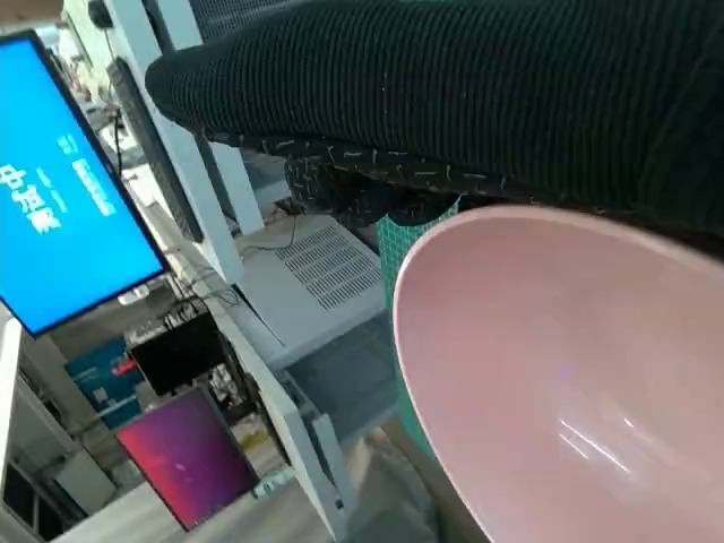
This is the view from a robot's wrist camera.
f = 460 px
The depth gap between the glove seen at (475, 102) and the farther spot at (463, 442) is 4.6 inches.
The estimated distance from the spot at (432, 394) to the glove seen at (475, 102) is 5.0 inches.
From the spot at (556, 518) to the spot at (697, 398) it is 2.7 inches.
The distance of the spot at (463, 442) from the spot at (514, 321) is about 2.2 inches.
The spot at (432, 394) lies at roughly 6.6 inches from the camera.
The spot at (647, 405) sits 5.8 inches from the camera.
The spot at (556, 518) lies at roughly 6.5 inches from the camera.
